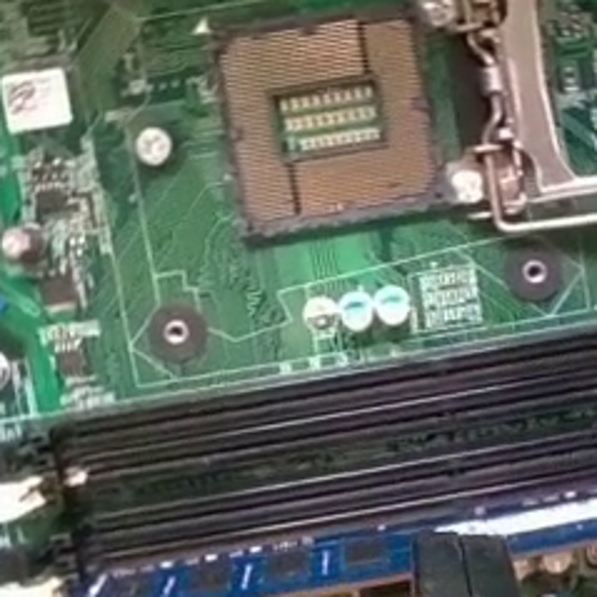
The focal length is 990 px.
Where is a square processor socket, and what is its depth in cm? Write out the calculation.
Position in the image: (328, 118)
Opposite edges: (312, 23), (345, 220)
Size in the image = √((345 − 312)² + (220 − 23)²) = 200 px
Real size ≈ 4.0 cm
Distance = focal length × real size ÷ size in the image = 990 × 4.0 ÷ 200 = 19.8 cm
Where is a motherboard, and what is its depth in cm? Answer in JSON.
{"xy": [68, 291], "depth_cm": 20.1}
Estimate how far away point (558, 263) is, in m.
0.205
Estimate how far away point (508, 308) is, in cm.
20.5
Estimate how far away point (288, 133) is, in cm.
20.0
